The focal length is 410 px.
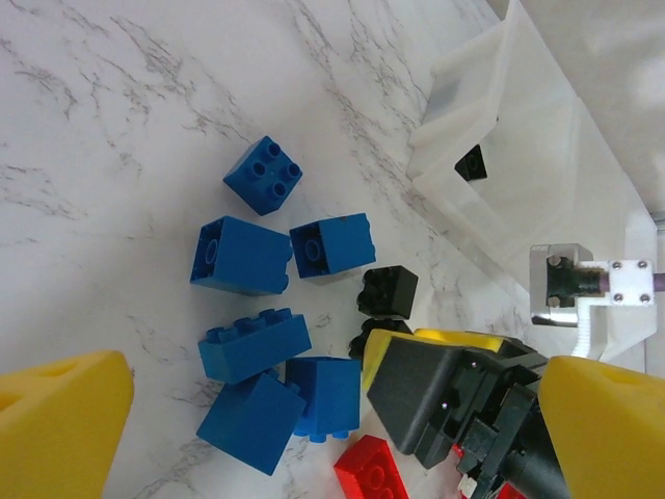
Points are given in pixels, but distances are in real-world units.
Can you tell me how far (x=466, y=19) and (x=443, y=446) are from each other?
428 millimetres

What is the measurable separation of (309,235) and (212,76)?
0.356ft

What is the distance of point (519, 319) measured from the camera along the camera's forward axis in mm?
417

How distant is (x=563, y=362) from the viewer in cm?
9.0

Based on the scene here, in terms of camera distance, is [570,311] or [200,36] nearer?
[570,311]

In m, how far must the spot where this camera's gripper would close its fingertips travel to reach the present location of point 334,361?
0.134

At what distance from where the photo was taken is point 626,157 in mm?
659

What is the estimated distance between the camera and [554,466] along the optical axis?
167 mm

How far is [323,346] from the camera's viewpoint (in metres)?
0.260

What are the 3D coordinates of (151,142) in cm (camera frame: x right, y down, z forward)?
(-9.3, -5.4, 20.9)

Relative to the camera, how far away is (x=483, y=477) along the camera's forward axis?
175mm

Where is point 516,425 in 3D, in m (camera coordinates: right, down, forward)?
(0.077, 0.074, 0.167)

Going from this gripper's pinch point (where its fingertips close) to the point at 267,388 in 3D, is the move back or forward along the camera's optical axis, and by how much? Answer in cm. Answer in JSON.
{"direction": "forward", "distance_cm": 10.3}

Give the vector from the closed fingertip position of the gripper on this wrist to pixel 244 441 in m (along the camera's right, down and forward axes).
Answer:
(-0.041, 0.060, 0.092)

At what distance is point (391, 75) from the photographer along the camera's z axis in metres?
0.341

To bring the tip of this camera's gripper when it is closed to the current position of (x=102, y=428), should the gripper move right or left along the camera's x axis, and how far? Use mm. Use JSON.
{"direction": "left", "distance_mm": 49}

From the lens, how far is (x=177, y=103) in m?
0.221

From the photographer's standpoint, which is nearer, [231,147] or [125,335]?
[125,335]

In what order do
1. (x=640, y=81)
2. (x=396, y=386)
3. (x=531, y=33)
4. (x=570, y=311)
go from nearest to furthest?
1. (x=570, y=311)
2. (x=396, y=386)
3. (x=531, y=33)
4. (x=640, y=81)

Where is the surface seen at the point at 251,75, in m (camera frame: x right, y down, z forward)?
(-0.050, -0.108, 0.253)

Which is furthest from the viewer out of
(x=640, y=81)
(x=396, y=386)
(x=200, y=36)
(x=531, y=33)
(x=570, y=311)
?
(x=640, y=81)

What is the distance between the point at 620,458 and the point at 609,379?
1.4cm

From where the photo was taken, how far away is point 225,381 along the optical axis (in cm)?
19.1

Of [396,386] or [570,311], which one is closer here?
[570,311]

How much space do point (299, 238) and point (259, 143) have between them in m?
0.061

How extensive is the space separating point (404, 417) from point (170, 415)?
0.114m

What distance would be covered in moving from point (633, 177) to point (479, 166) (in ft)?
1.674
